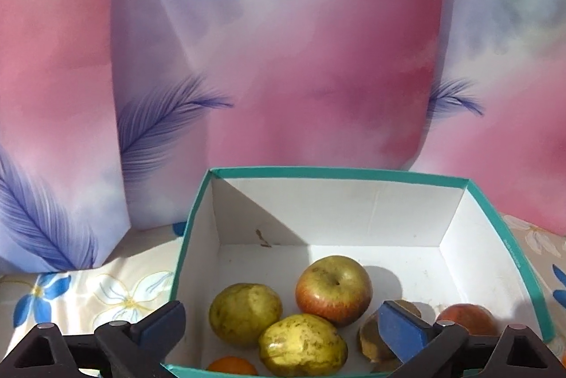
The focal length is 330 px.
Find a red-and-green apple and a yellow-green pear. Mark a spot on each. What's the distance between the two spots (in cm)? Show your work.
Red-and-green apple: at (333, 289), depth: about 27.4 cm
Yellow-green pear: at (244, 313), depth: about 25.6 cm
Gap across the image: about 7.5 cm
Depth gap = 27.4 - 25.6 = 1.8 cm
Total distance = sqrt(gap across the image^2 + depth gap^2) = sqrt(7.5^2 + 1.8^2) = 7.7 cm
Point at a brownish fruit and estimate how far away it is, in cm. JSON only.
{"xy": [370, 337], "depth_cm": 26.1}
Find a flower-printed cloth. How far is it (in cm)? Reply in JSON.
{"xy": [57, 295], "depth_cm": 31.8}
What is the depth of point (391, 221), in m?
0.360
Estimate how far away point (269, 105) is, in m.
0.357
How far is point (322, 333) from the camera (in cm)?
24.2
